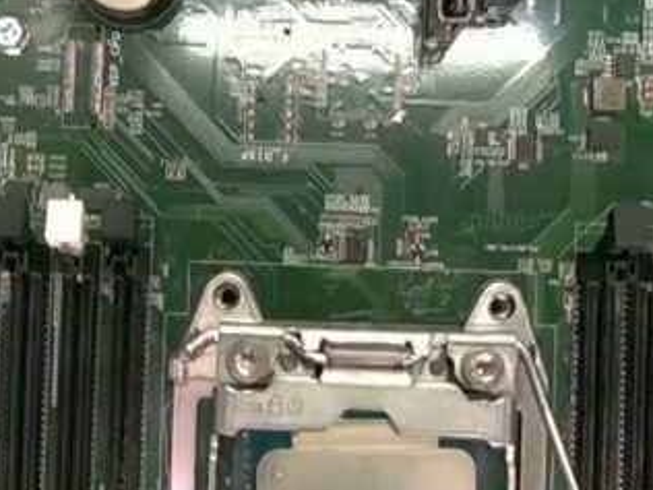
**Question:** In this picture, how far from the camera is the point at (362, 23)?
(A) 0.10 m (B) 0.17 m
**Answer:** (B)

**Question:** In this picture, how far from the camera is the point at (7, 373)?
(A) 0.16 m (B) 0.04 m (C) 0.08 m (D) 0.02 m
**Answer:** (A)

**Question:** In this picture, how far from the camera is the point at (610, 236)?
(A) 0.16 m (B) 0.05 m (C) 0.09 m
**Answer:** (A)

